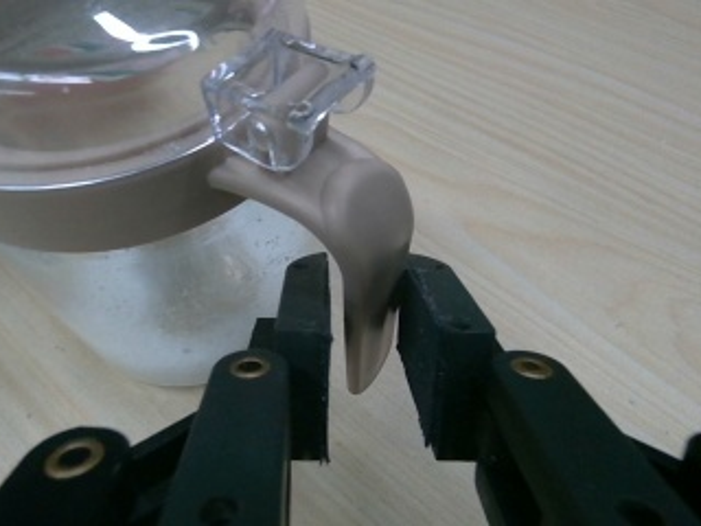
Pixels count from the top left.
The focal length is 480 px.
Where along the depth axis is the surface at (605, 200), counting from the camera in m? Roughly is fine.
0.19 meters
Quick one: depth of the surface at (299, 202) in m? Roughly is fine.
0.08 meters
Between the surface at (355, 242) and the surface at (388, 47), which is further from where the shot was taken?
the surface at (388, 47)
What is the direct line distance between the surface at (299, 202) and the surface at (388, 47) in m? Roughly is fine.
0.20 meters
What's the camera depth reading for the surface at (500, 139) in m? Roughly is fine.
0.21 meters
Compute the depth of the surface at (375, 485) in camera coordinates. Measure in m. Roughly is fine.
0.13 meters
